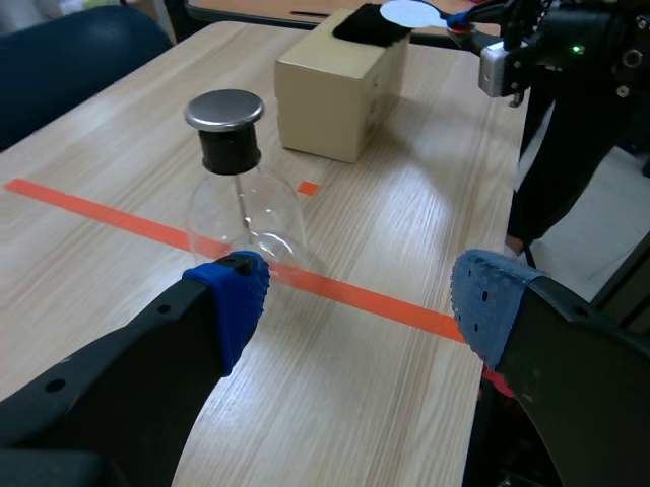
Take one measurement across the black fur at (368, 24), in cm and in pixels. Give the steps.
Real span ≈ 7.4 cm
Opposite edges: (345, 20), (409, 31)
Apparent span = √((409 − 345)² + (31 − 20)²) = 65 px
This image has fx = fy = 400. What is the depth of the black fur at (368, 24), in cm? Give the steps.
Depth = focal length × real span / apparent span = 400 × 7.4 / 65 = 45.5 cm
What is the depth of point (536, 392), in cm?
9.6
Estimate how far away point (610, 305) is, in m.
0.238
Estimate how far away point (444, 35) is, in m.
0.686
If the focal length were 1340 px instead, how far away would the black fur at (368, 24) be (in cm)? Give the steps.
Depth = focal length × real span / apparent span = 1340 × 7.4 / 65 = 152.6 cm
